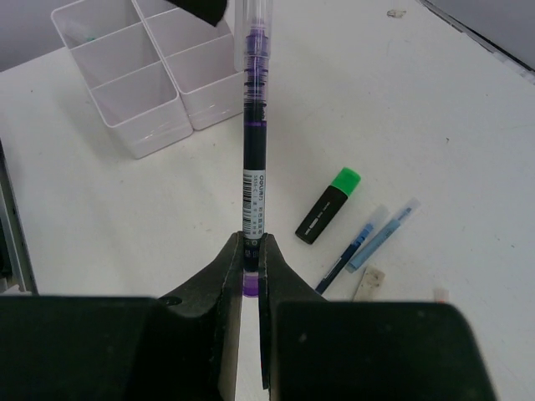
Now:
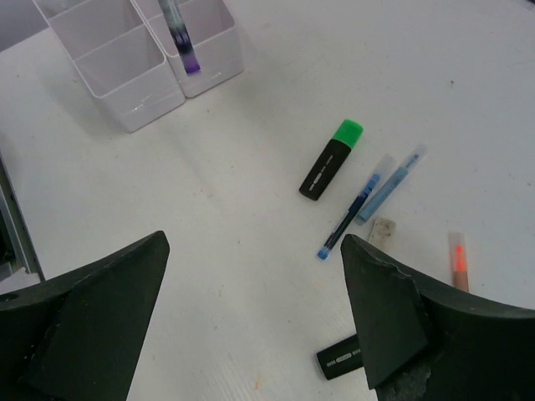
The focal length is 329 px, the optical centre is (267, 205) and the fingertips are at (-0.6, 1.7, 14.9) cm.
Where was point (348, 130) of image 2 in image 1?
[346, 178]
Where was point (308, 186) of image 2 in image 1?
[304, 230]
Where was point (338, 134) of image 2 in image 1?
[336, 181]
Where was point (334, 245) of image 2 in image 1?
[324, 290]
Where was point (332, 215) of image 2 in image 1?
[325, 260]
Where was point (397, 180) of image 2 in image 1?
[389, 231]
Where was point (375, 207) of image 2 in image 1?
[366, 256]
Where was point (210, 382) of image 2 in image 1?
out of view
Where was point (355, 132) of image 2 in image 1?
[353, 180]
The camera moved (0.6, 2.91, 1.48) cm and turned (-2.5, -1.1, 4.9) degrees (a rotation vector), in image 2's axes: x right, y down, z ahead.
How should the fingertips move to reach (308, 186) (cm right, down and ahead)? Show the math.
Match in image 1: (304, 230)
Lens distortion: small
With the camera's turn undone = (304, 230) rotated by (2.5, 1.1, -4.9) degrees = (312, 212)
Disparity in y = 212 - 186 = 26 px
Pixels from centre = 212 - 205 = 7 px
Depth = (focal length * move down - pixels from centre * move ahead) / disparity = (329 * 2.91 - 7 * 1.48) / 26 = (957.39 - 10.36) / 26 = 947.03 / 26 = 36.4 cm
Right of the camera = (x - centre x) * depth / focal length = (308 - 267) * 36.4 / 329 = 4.5 cm
Down from the camera = (y - centre y) * depth / focal length = (186 - 205) * 36.4 / 329 = -2.1 cm
Offset = (right, down, depth) - fingertips = (4.5, -2.1, 36.4) - (-0.6, 1.7, 14.9) = (5.1, -3.8, 21.5) cm
Between the fingers? no
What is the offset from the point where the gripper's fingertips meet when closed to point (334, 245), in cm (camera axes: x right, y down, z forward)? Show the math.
Match in image 1: (324, 290)
Lens distortion: small
With the camera's turn undone = (324, 290) rotated by (2.5, 1.1, -4.9) degrees = (336, 270)
Disparity in y = 270 - 245 = 25 px
Pixels from centre = 270 - 205 = 65 px
Depth = (focal length * move down - pixels from centre * move ahead) / disparity = (329 * 2.91 - 65 * 1.48) / 25 = (957.39 - 96.2) / 25 = 861.19 / 25 = 34.4 cm
Right of the camera = (x - centre x) * depth / focal length = (334 - 267) * 34.4 / 329 = 7.0 cm
Down from the camera = (y - centre y) * depth / focal length = (245 - 205) * 34.4 / 329 = 4.2 cm
Offset = (right, down, depth) - fingertips = (7.0, 4.2, 34.4) - (-0.6, 1.7, 14.9) = (7.6, 2.5, 19.5) cm
Between the fingers? no
